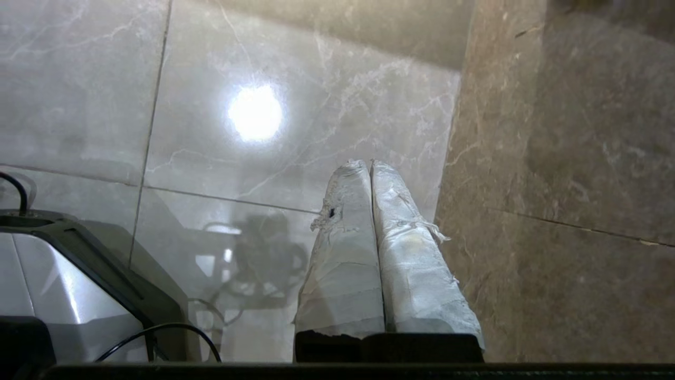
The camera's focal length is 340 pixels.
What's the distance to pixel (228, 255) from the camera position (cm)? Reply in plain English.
It's roughly 63.1cm from the lens.
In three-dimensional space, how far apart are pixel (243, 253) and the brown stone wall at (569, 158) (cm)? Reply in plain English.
My estimate is 54.3cm.
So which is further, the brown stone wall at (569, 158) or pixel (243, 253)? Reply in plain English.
Pixel (243, 253) is the farther one.
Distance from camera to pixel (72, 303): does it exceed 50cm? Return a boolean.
False
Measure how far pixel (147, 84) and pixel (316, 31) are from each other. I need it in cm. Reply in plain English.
I get 31.0cm.
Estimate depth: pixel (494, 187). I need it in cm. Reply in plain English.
Maybe 56.5cm.
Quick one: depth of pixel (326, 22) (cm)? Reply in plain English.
Somewhere near 63.3cm.
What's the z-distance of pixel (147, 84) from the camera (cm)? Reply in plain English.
I'd estimate 57.0cm.
